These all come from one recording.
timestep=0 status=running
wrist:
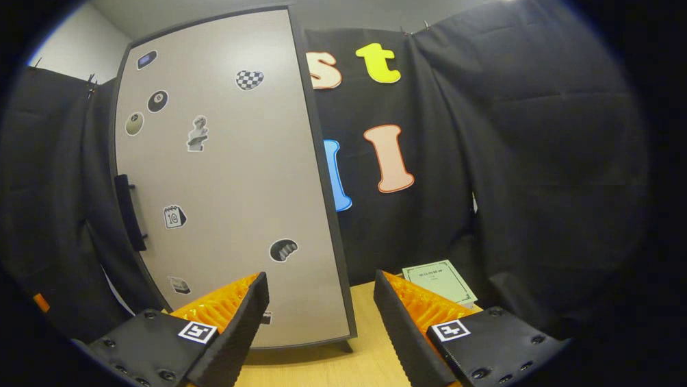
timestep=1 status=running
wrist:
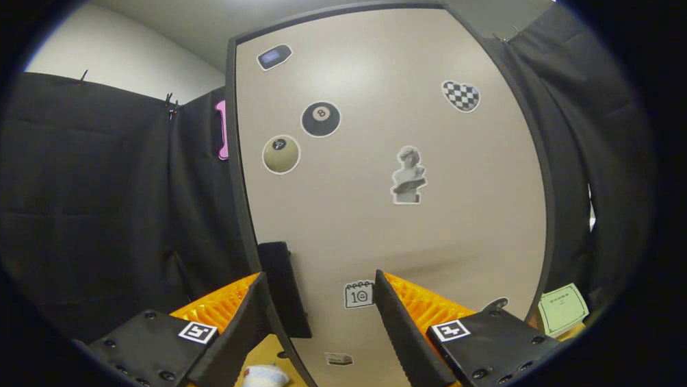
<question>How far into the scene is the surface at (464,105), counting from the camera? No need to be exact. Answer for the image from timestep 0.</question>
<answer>~27 in</answer>
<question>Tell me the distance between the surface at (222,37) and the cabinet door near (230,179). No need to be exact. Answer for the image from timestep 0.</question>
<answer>~12 in</answer>
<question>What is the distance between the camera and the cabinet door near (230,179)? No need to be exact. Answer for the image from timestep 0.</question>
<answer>~12 in</answer>
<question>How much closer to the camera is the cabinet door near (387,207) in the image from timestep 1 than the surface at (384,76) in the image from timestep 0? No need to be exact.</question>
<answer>30 in</answer>
